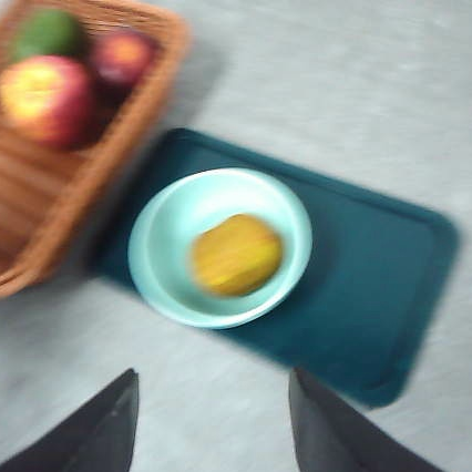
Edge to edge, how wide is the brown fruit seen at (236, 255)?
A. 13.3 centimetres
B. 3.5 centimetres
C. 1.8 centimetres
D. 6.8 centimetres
D
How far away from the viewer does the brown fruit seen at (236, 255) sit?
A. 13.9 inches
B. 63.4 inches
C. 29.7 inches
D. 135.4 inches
A
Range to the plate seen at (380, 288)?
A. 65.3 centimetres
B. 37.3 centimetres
B
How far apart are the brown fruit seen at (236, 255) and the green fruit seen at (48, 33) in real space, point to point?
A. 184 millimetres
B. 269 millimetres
B
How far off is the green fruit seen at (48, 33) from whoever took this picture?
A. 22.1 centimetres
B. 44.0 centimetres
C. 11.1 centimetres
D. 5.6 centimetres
B
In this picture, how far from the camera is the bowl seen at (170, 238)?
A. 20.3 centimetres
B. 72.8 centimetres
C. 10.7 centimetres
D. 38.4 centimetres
D
